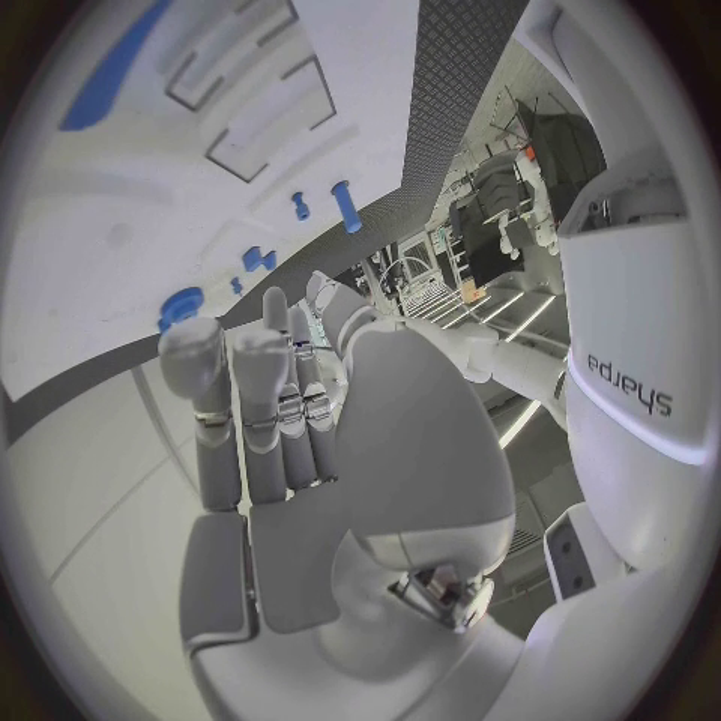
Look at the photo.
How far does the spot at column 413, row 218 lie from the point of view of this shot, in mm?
Close to 435 mm.
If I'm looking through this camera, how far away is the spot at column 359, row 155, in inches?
Its depth is about 5.8 in.
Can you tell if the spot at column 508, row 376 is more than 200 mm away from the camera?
Yes
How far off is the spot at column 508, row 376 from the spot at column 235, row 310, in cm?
Looks like 63.7 cm.
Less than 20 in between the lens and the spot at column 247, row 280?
Yes
